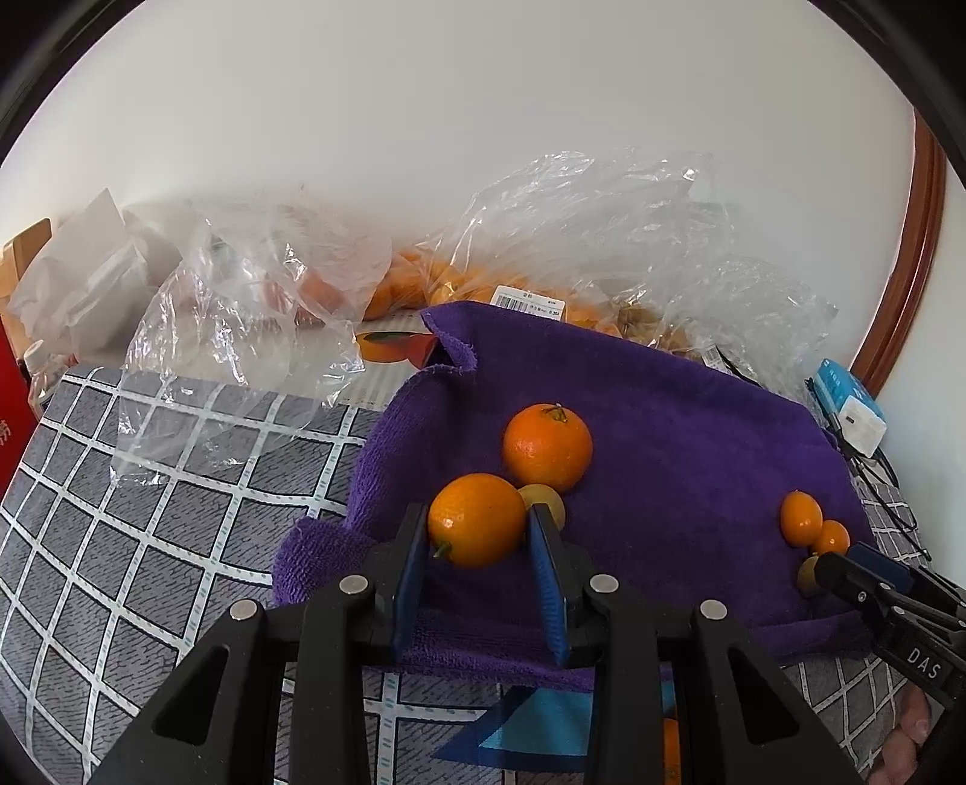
Out of the small orange located at column 477, row 516 and the plush purple towel, which is closer in? Answer in a sentence.
The small orange is nearer.

I need the width of the small orange located at column 477, row 516. Measure in cm. Tell me briefly.
roughly 2.8 centimeters

